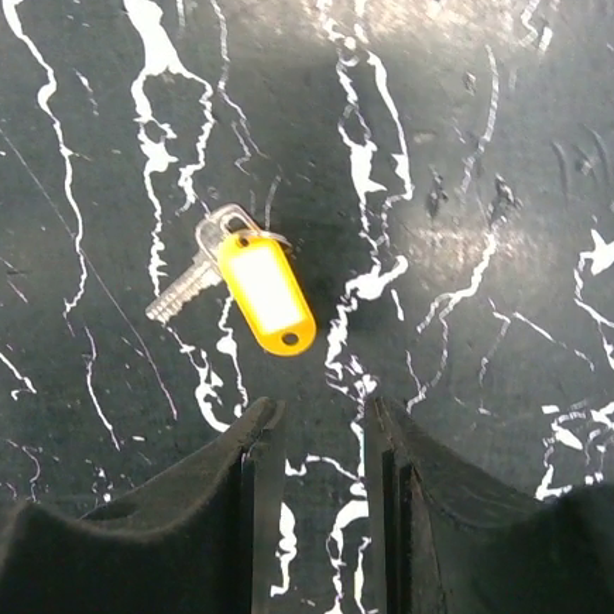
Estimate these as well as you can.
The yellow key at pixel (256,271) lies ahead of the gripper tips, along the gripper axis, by 5.2 cm.
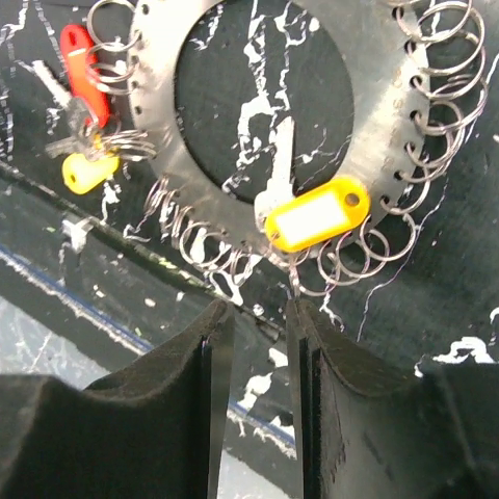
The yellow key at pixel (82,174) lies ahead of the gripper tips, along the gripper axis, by 10.4 cm.
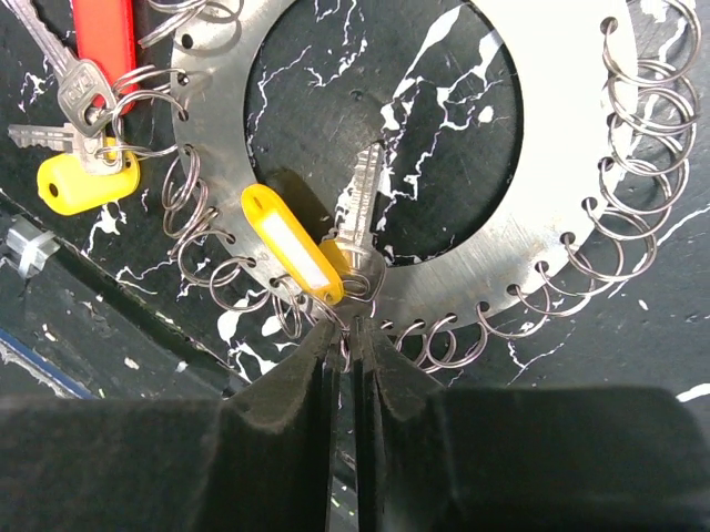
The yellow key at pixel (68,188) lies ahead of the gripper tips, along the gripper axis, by 4.7 cm.
